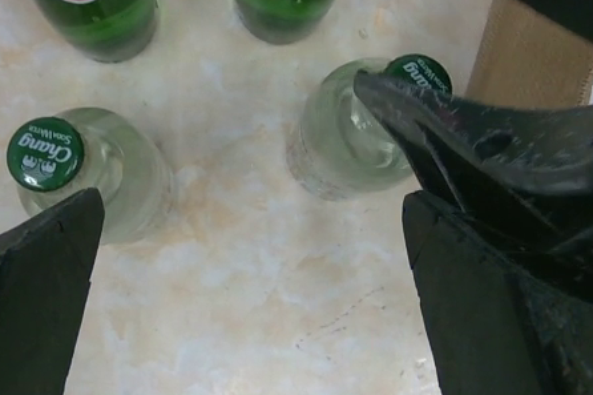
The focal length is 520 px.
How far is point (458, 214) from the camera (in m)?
0.12
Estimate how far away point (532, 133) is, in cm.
10.4
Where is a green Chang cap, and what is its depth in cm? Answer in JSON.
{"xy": [47, 149], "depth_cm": 17.9}
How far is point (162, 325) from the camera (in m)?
0.33
